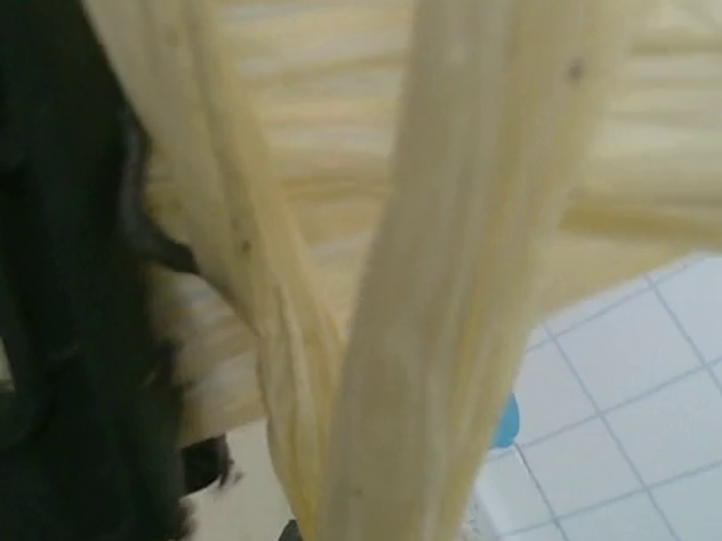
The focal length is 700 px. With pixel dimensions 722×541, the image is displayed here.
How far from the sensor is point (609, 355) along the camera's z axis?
0.52 m

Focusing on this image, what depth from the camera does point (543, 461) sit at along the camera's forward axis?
0.55 meters

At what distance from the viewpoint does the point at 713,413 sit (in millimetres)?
485

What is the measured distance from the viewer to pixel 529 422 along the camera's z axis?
0.56 meters

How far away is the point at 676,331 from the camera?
0.50 m

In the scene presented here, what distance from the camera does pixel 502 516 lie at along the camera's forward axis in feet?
1.88

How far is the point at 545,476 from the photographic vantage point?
553 mm

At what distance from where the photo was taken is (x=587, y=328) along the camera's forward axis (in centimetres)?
53.2

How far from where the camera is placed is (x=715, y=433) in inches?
19.05
